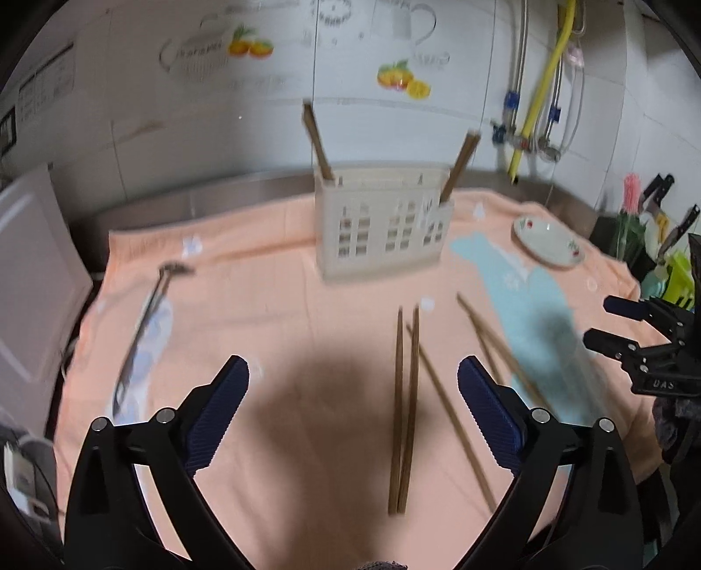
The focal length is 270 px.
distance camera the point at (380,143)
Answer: That's 41.3 cm.
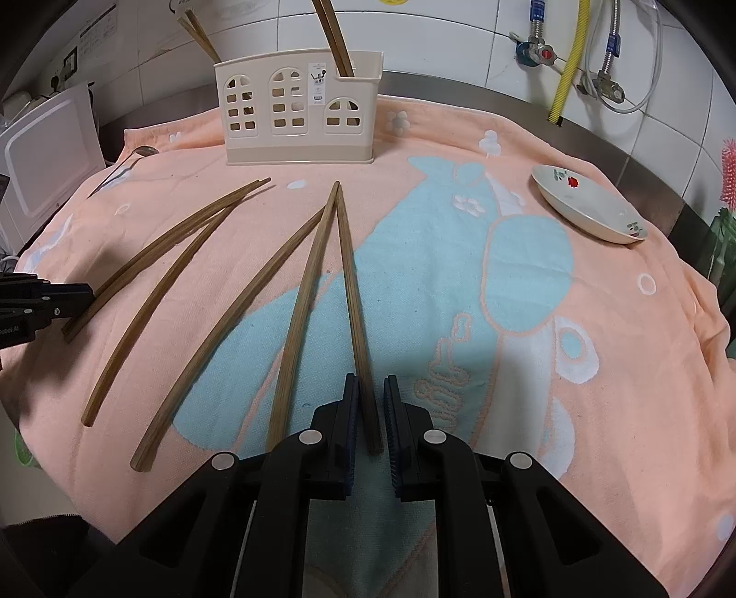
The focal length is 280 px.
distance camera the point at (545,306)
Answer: That's 17.1 cm.
